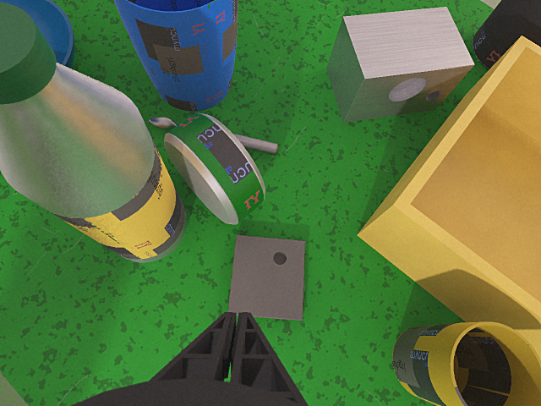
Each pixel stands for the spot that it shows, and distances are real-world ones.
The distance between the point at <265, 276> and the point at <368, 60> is 19.6 centimeters.
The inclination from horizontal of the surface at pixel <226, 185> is 39°.
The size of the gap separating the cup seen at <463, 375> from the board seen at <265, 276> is 7.5 centimeters.
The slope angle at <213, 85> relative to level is 84°.
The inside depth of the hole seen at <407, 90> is 1.2 centimeters.
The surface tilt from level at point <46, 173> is 63°.
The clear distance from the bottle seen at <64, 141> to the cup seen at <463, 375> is 18.9 centimeters.
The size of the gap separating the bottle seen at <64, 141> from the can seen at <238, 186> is 1.3 centimeters.
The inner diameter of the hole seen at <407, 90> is 3.2 centimeters.
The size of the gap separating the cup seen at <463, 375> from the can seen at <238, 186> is 14.6 centimeters.
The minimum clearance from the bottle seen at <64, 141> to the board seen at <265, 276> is 4.3 centimeters.
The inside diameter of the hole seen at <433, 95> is 1.4 centimeters.
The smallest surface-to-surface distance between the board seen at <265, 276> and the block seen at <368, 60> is 12.8 centimeters.
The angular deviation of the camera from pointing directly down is 20°.
